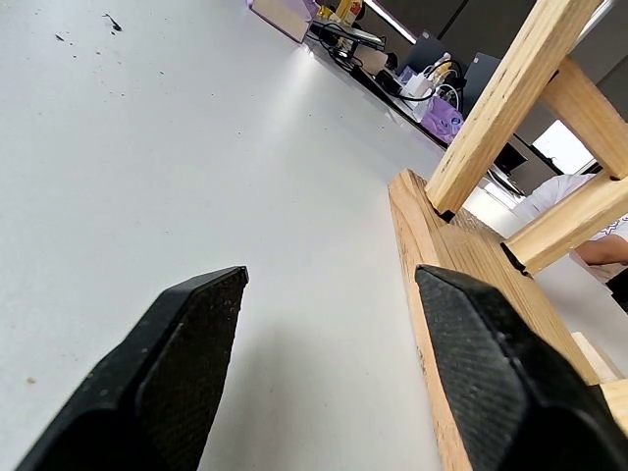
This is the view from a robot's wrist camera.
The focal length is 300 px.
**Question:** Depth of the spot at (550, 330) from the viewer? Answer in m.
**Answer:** 0.194 m

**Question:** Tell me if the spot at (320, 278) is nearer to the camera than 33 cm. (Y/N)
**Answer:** Y

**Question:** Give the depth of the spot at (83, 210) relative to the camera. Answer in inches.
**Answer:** 3.7 in

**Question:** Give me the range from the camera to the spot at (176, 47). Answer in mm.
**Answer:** 208 mm

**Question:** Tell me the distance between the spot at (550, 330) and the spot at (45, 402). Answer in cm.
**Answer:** 24.4 cm

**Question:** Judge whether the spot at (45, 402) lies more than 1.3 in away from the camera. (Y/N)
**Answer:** Y

